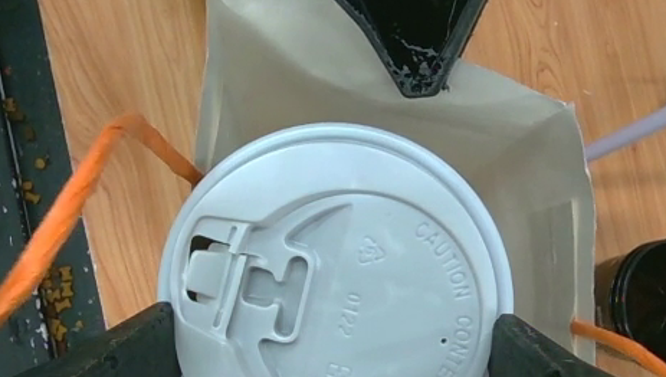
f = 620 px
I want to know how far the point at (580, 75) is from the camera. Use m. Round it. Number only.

0.53

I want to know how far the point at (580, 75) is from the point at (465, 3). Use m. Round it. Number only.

0.41

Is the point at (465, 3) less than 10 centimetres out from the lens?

no

